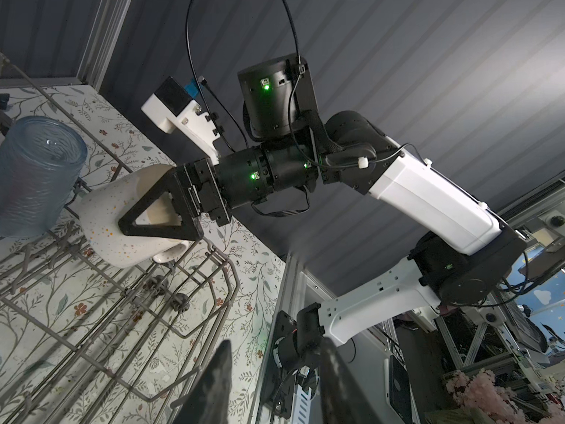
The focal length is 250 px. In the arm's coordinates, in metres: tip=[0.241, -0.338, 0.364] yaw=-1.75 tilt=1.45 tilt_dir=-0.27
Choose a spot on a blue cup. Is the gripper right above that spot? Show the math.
Blue cup: at (28, 182)
Spot straight below the gripper: below the picture
Gap right in the picture ~ -0.188 m
Gap up in the picture ~ 0.193 m
Picture right, in the arm's axes = (cos(yaw), sin(yaw)) = (cos(-1.75), sin(-1.75)) = (-0.178, -0.984)
Picture up, in the arm's axes = (-sin(yaw), cos(yaw)) = (0.984, -0.178)
Move = gap right * picture right + gap up * picture up = -0.188 * (-0.178, -0.984) + 0.193 * (0.984, -0.178) = (0.223, 0.151) m
New position = tip + move = (0.241, -0.338) + (0.223, 0.151) = (0.464, -0.187) m
Length of the move = sqrt(0.223**2 + 0.151**2) = 0.269 m
Lined up (within 0.02 m)? 0.269 >= 0.02, so no
